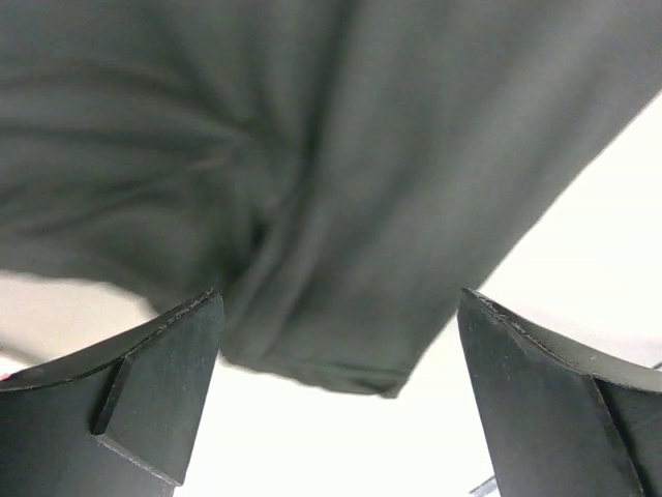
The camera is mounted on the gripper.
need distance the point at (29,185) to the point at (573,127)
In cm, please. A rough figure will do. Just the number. 22
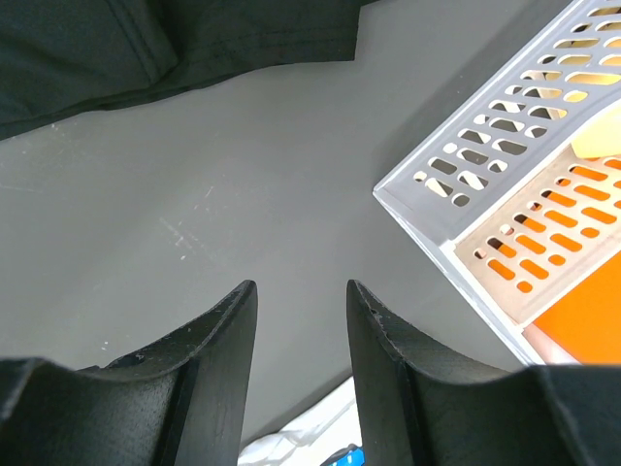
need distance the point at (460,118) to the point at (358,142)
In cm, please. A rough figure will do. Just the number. 7
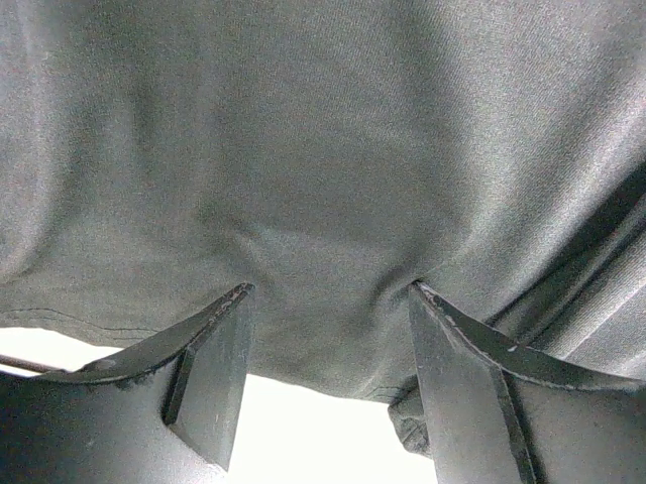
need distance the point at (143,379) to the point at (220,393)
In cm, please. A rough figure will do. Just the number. 4
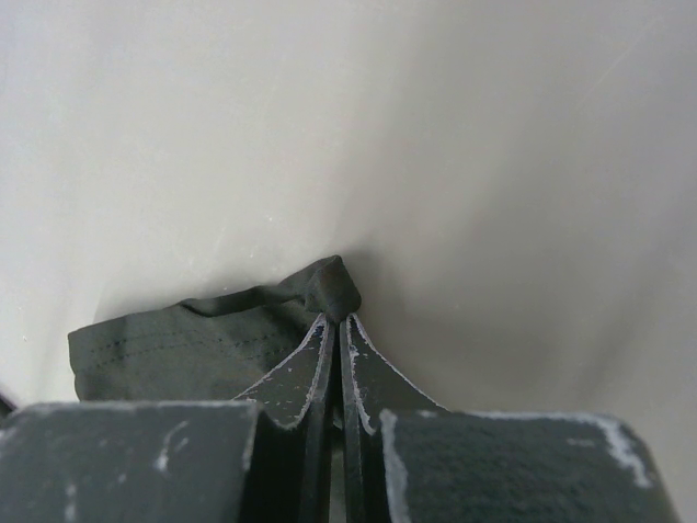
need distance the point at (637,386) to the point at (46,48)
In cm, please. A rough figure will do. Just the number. 26
